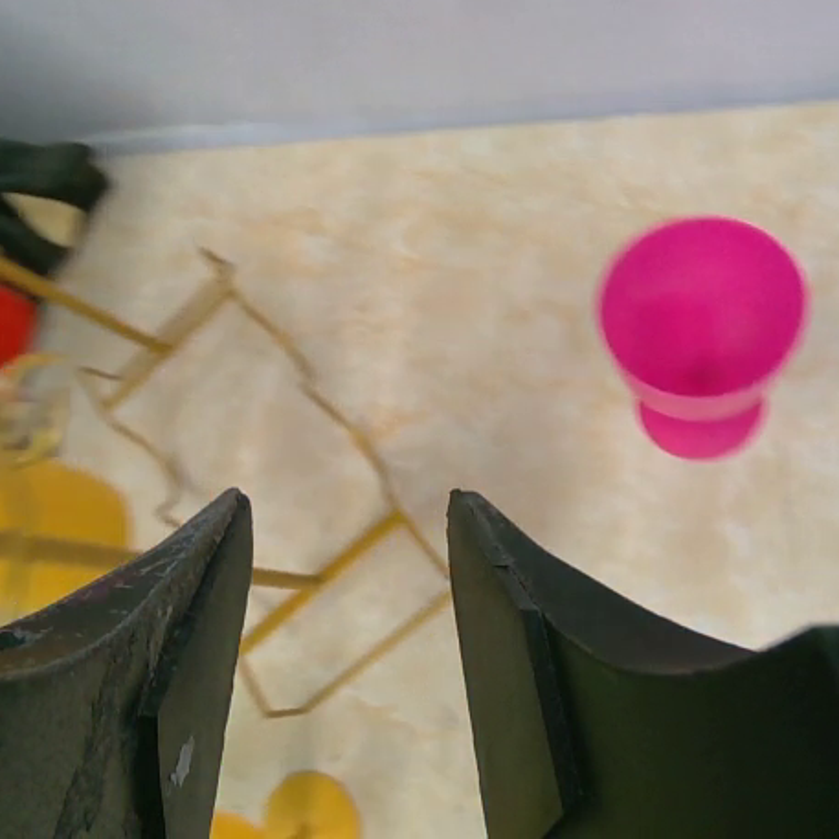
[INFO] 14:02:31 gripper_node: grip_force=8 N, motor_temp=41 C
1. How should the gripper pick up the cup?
Gently, by its sides
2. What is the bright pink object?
A cup with a foot
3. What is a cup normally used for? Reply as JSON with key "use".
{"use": "holding drinks"}
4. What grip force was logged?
8 N
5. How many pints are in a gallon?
There are 8 pints in a gallon.
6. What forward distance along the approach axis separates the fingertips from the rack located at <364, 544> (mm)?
173mm.
